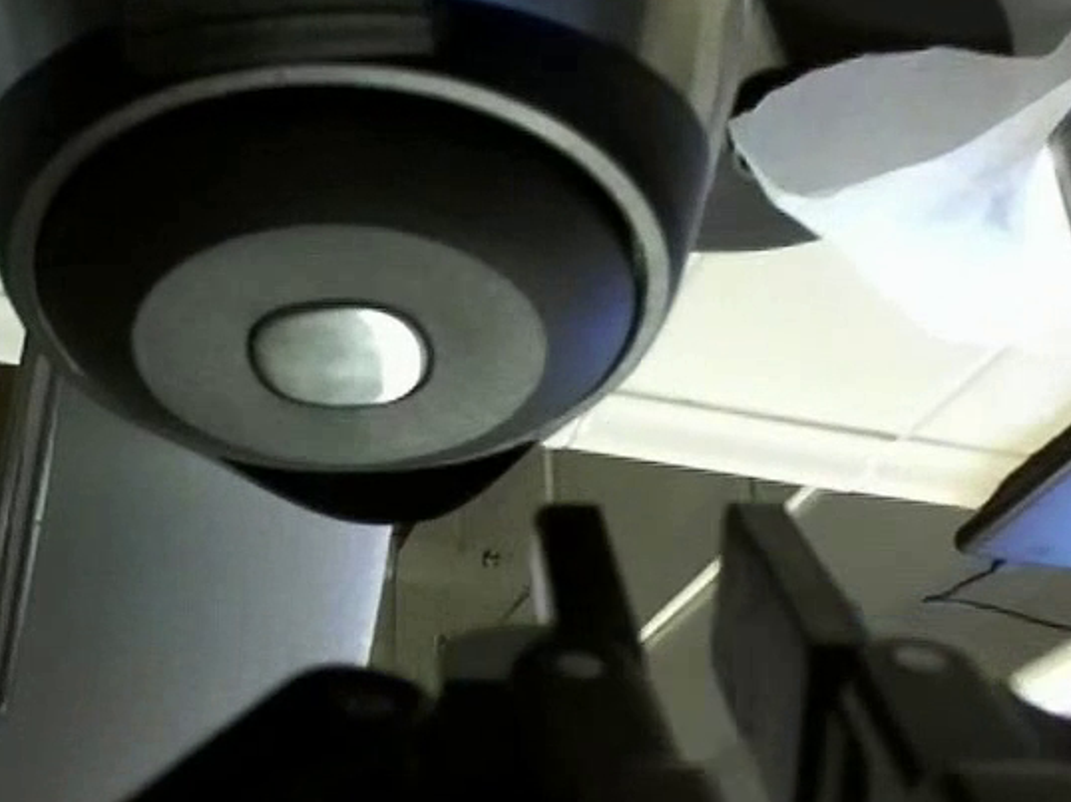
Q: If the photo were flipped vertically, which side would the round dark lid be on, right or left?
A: left
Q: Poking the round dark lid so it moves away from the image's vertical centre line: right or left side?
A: right
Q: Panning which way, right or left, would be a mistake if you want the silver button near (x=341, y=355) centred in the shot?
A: right
